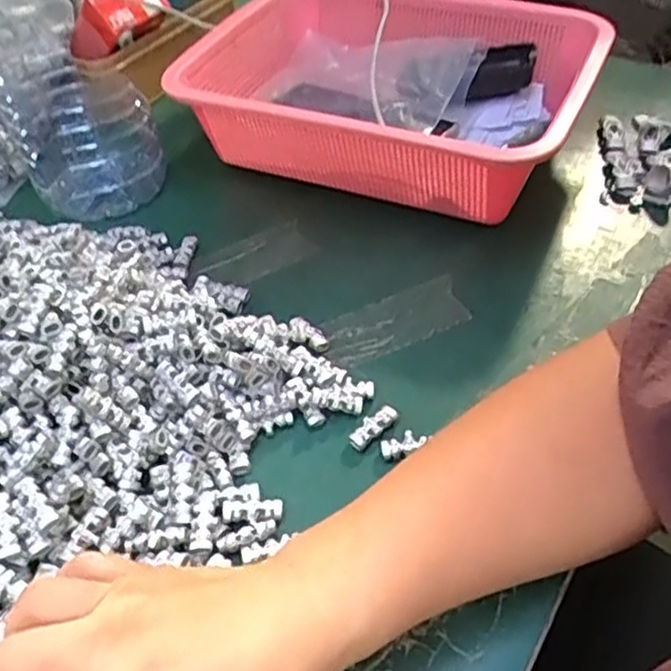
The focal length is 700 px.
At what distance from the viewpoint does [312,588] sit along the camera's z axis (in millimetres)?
265

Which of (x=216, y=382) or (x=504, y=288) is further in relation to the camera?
(x=504, y=288)

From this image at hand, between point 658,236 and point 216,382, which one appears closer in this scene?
point 216,382

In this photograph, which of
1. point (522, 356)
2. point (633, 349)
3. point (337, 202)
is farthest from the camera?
point (337, 202)

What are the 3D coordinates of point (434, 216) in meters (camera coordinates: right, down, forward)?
(0.072, -0.087, 0.509)

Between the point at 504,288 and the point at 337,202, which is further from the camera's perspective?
the point at 337,202

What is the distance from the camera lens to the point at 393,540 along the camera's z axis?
27.4 cm

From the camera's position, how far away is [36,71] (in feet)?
1.88

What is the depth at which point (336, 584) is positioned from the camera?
0.27m

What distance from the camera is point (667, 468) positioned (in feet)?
0.93

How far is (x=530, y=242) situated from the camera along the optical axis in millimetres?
485

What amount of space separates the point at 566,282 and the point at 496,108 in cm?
17.2

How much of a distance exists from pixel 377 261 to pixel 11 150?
0.32 meters

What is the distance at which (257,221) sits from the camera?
52.3cm

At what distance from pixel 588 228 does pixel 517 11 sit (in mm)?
193

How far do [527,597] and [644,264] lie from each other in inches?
9.97

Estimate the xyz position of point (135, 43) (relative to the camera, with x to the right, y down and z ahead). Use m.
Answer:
(-0.176, -0.257, 0.611)

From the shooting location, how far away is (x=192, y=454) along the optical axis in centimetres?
37.0

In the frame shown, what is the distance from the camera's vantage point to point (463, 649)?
0.31 metres

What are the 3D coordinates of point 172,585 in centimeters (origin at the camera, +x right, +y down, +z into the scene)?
(-6.4, 9.8, 27.2)

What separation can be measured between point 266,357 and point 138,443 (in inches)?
3.31

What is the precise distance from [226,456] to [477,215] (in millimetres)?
243

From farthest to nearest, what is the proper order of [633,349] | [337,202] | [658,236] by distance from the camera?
[337,202], [658,236], [633,349]
